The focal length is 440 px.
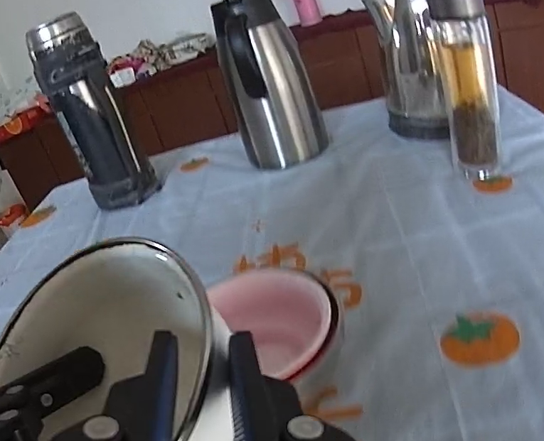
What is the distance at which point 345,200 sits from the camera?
0.517 meters

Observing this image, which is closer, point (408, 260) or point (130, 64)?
point (408, 260)

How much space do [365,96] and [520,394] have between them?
219.2 centimetres

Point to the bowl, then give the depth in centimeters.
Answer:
[97,311], 16.3 centimeters

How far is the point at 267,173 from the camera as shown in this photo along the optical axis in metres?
0.642

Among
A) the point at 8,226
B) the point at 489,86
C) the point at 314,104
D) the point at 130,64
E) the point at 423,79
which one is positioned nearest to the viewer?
the point at 489,86

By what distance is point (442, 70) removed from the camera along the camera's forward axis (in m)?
0.458

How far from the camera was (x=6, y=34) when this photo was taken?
2510 millimetres

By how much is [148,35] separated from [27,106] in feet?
3.012

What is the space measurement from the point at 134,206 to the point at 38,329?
54.5cm

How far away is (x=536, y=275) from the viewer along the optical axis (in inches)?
12.93

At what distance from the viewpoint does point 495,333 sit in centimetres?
29.5

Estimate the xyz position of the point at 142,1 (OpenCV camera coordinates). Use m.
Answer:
(-0.759, -1.386, 2.402)

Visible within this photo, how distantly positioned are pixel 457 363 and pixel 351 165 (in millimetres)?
353

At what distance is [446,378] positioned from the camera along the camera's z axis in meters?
0.277

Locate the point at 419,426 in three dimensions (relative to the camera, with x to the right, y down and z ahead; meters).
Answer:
(0.101, 0.132, 0.252)

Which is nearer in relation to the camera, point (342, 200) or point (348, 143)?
point (342, 200)

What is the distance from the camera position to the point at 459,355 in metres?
0.290
